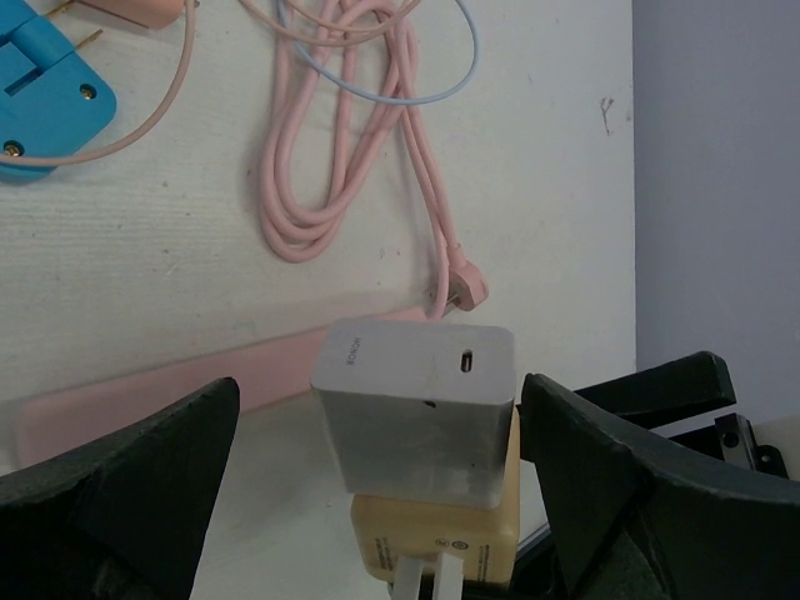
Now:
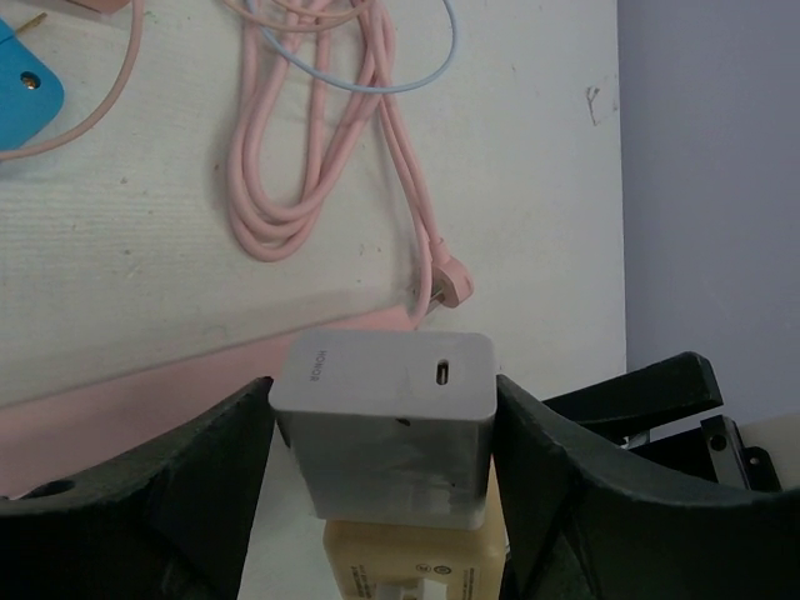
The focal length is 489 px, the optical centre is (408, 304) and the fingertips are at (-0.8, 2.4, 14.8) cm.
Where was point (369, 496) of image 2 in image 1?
[395, 477]
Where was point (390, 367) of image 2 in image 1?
[418, 359]
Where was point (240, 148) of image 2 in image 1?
[273, 154]
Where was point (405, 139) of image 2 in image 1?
[426, 147]
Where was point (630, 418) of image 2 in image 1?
[644, 413]
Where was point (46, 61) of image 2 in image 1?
[101, 73]
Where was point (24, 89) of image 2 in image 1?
[82, 99]
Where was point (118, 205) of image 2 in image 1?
[159, 207]
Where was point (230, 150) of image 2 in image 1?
[263, 156]
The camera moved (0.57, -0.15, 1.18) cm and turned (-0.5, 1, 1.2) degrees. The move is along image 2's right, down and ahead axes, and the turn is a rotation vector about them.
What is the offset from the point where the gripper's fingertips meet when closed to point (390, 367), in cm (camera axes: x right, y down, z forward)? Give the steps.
Same point in image 1: (418, 359)
Lens distortion: small
Without the rotation = (418, 359) rotated by (0.5, -1, -1.2) degrees = (411, 355)
Shift in x = 411 − 390 = 21 px
Pixels from centre = 411 − 408 = 3 px
Depth = (focal length × move right − pixels from centre × move ahead) / shift = (489 × 0.57 − 3 × 1.18) / 21 = (278.73 − 3.54) / 21 = 275.19 / 21 = 13.1 cm
Right of the camera = (x − centre x) × depth / focal length = (390 − 408) × 13.1 / 489 = -0.5 cm
Down from the camera = (y − centre y) × depth / focal length = (367 − 304) × 13.1 / 489 = 1.7 cm
From the fingertips = (right, down, depth) − fingertips = (-0.5, 1.7, 13.1) − (-0.8, 2.4, 14.8) = (0.3, -0.7, -1.7) cm
Between the fingers? maybe
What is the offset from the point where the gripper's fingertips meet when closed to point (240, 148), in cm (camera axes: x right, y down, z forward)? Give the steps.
Same point in image 1: (273, 154)
Lens distortion: small
Without the rotation = (273, 154) rotated by (0.5, -1, -1.2) degrees = (260, 152)
Shift in x = 260 − 240 = 20 px
Pixels from centre = 260 − 408 = -148 px
Depth = (focal length × move right − pixels from centre × move ahead) / shift = (489 × 0.57 − (-148) × 1.18) / 20 = (278.73 − (-174.64)) / 20 = 453.37 / 20 = 22.7 cm
Right of the camera = (x − centre x) × depth / focal length = (240 − 408) × 22.7 / 489 = -7.8 cm
Down from the camera = (y − centre y) × depth / focal length = (148 − 304) × 22.7 / 489 = -7.2 cm
From the fingertips = (right, down, depth) − fingertips = (-7.8, -7.2, 22.7) − (-0.8, 2.4, 14.8) = (-7.0, -9.6, 7.9) cm
Between the fingers? no
